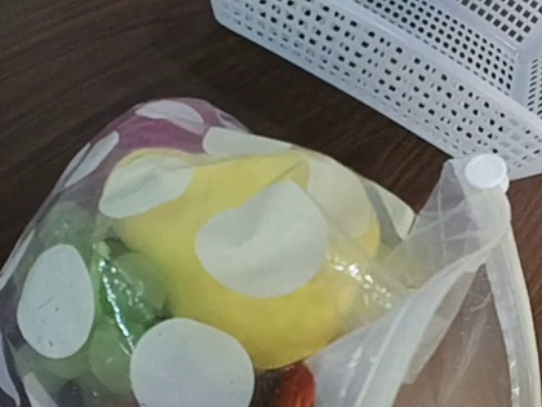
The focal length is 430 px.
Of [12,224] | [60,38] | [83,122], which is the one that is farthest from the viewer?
[60,38]

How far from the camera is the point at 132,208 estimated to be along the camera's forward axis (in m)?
0.127

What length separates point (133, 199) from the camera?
0.424ft

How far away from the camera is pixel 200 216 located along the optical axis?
0.401 feet

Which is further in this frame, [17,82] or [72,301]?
[17,82]

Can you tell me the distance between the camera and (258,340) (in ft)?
0.363

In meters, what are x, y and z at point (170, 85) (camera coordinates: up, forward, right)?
(0.083, 0.299, -0.073)

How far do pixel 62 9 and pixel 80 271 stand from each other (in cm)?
28.6

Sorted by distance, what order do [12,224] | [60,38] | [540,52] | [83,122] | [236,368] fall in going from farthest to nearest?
[540,52], [60,38], [83,122], [12,224], [236,368]

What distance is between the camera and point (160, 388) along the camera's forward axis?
4.10 inches

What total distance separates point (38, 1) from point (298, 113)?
24.5 cm

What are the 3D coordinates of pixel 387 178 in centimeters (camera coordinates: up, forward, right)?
(1.7, 30.2, 8.3)

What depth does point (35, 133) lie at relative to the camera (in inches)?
10.38

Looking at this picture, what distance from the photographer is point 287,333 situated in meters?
0.112

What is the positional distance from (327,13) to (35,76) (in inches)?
8.38

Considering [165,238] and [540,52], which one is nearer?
[165,238]

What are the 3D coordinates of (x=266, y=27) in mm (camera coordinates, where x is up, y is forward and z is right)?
(126, 296, -6)

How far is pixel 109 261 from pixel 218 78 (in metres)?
0.219

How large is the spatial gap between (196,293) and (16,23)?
31.3 centimetres

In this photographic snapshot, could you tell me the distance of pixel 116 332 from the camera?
0.111 metres

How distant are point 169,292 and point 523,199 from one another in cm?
31.7

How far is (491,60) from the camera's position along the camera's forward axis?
14.93 inches
